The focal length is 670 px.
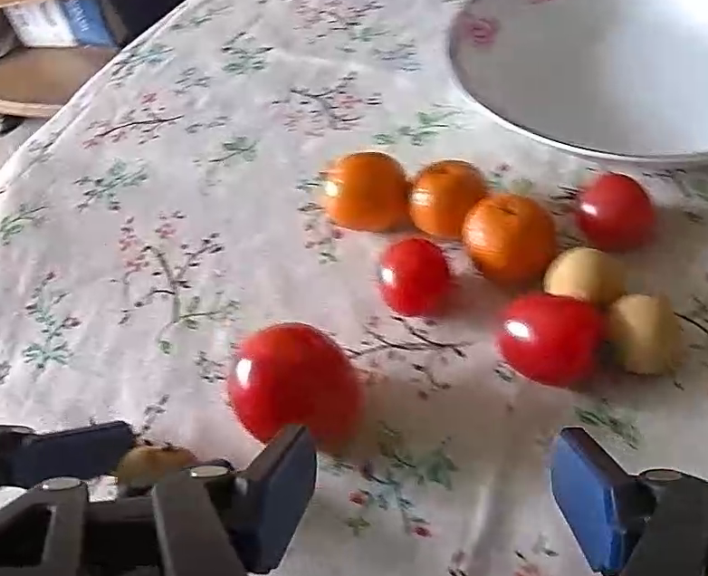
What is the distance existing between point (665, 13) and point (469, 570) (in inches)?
11.48

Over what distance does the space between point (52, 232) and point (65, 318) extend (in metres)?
0.059

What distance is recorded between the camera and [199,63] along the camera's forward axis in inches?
15.59

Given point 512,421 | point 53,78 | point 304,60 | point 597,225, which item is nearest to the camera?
point 512,421

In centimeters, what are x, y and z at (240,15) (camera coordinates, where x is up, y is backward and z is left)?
(18.3, -42.8, 8.0)

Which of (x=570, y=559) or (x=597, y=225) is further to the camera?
(x=597, y=225)

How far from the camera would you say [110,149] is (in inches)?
14.07

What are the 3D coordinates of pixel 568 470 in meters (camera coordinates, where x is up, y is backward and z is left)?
(-0.033, -0.114, -0.038)

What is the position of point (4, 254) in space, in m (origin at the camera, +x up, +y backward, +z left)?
(0.017, -0.319, 0.184)

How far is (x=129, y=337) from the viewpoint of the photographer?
0.901 feet

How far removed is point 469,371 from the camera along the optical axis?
228 millimetres

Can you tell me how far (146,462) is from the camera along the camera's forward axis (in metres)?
0.210

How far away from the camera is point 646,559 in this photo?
0.069 meters

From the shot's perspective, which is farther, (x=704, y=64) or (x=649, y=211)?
(x=704, y=64)

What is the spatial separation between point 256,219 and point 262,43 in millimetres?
155

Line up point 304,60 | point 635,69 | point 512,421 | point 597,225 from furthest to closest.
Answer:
point 304,60 → point 635,69 → point 597,225 → point 512,421

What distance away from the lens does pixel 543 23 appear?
0.322m

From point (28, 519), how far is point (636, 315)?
0.179m

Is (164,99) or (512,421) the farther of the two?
(164,99)

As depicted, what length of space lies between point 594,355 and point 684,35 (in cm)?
20.1

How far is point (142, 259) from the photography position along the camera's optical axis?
300 mm

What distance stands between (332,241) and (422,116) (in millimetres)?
83

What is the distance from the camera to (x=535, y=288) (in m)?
0.240
